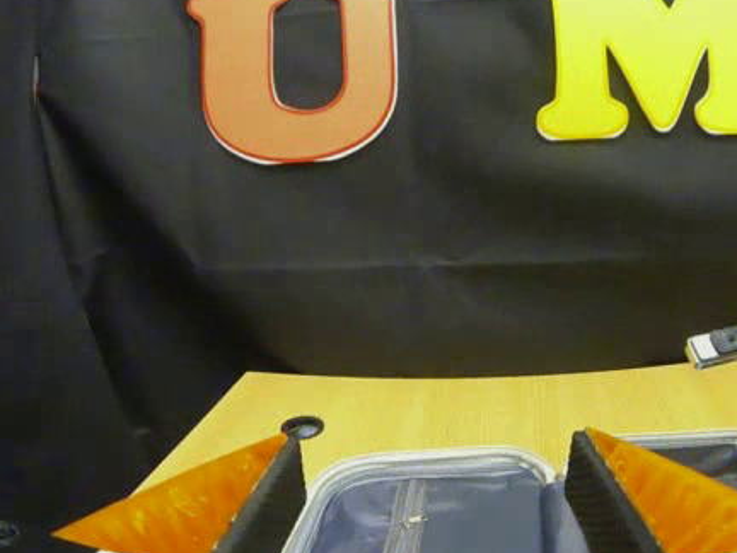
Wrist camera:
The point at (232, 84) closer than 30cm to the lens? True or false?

False

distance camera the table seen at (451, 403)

65.3cm

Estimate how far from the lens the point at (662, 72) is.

52.4cm

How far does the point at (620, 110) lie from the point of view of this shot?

55.3cm

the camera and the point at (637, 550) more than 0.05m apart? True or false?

True

